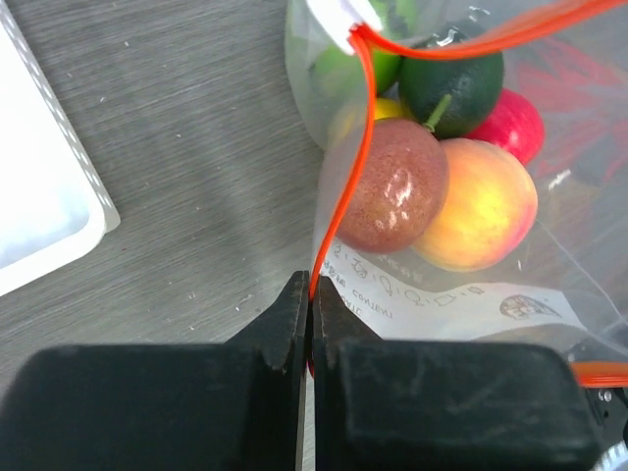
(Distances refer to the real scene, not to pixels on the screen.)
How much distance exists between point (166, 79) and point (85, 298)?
161 millimetres

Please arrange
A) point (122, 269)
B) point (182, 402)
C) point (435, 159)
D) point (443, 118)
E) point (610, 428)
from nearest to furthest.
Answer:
point (182, 402) < point (435, 159) < point (443, 118) < point (122, 269) < point (610, 428)

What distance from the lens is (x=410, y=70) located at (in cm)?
21.6

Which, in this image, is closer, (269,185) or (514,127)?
(514,127)

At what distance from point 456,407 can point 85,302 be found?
0.925ft

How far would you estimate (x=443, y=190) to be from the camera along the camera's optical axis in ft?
0.605

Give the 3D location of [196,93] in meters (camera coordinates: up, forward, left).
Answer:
(0.103, 0.275, 0.084)

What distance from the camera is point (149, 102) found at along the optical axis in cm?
26.7

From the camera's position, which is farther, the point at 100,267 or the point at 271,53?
the point at 271,53

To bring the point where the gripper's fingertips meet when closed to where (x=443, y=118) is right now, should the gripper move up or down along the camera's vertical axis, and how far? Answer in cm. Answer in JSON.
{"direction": "up", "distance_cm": 8.2}

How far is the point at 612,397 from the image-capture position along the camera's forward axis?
0.363 meters

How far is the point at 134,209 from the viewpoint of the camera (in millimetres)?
265

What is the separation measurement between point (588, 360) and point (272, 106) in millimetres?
372

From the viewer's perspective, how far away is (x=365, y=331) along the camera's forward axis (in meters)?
0.089

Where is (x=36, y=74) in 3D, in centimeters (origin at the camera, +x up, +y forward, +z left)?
(9.7, 22.5, 16.4)

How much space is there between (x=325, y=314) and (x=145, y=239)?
0.676 ft

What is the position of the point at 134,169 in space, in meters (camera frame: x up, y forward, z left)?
(0.047, 0.264, 0.124)

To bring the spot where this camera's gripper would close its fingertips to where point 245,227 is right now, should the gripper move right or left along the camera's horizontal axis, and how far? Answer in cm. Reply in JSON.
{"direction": "left", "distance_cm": 4.8}

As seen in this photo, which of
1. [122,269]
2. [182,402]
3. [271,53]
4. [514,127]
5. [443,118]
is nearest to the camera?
[182,402]

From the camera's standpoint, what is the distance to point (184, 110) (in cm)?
27.3

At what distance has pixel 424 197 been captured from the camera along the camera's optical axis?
17.6cm

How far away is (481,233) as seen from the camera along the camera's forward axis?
199 millimetres

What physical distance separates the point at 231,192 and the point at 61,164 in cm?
11.8

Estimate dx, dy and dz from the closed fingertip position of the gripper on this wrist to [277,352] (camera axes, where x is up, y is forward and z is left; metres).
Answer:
(-0.005, -0.075, 0.005)

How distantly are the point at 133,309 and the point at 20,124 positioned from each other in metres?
0.140

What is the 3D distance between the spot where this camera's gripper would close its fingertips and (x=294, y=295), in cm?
3.4
